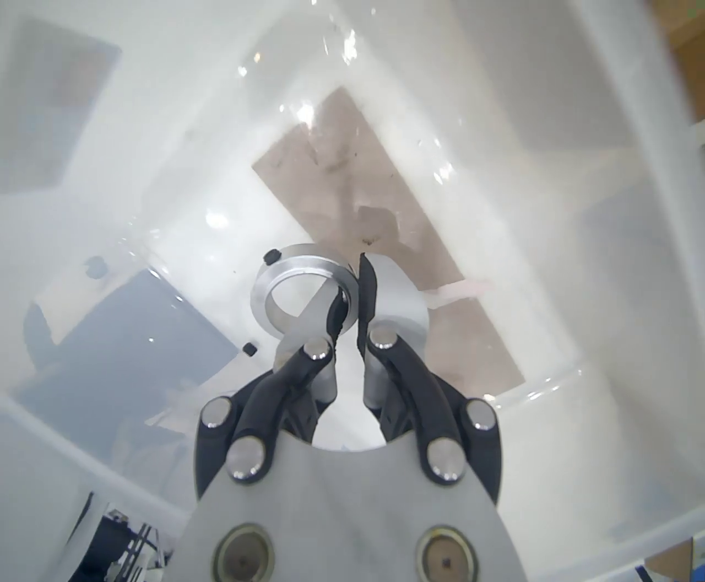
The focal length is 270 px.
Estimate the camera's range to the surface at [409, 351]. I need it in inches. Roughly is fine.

3 inches

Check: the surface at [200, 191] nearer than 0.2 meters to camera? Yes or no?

Yes

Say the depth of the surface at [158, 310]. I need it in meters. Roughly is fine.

0.17 meters

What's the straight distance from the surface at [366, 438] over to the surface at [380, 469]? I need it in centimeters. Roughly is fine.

17 centimeters

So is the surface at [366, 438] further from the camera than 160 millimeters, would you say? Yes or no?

Yes

